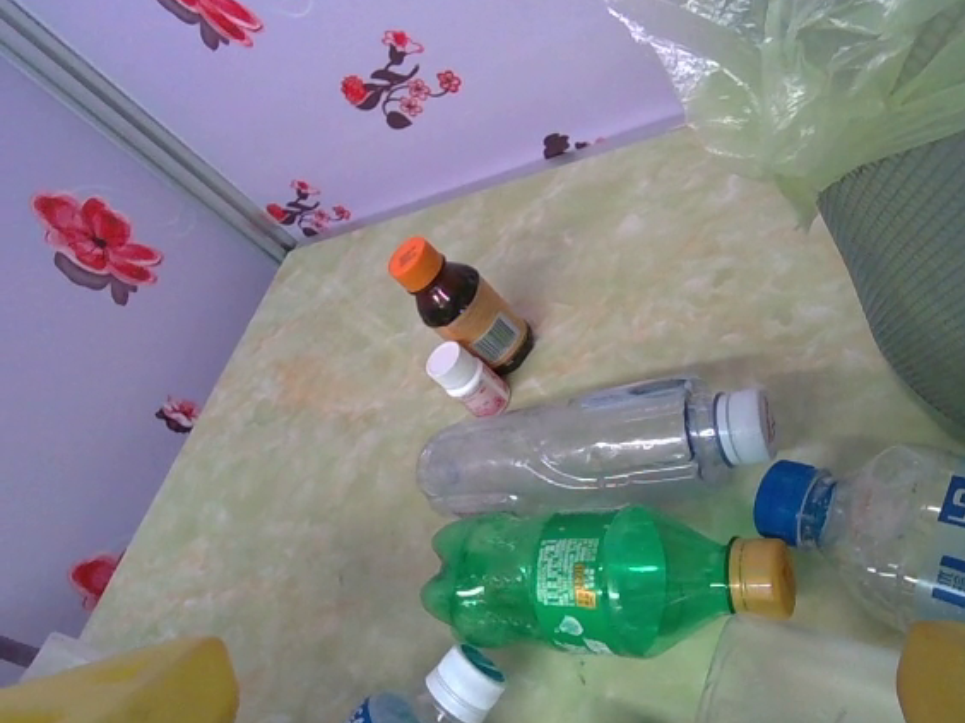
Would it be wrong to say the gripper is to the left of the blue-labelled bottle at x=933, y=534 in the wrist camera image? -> no
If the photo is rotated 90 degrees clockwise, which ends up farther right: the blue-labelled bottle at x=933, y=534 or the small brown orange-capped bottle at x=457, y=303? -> the small brown orange-capped bottle
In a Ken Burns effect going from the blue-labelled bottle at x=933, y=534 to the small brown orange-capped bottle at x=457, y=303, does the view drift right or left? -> left
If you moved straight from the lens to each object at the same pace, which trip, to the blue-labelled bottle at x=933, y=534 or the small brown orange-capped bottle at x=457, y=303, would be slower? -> the small brown orange-capped bottle
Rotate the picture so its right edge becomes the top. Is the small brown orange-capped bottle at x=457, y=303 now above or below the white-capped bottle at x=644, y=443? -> below
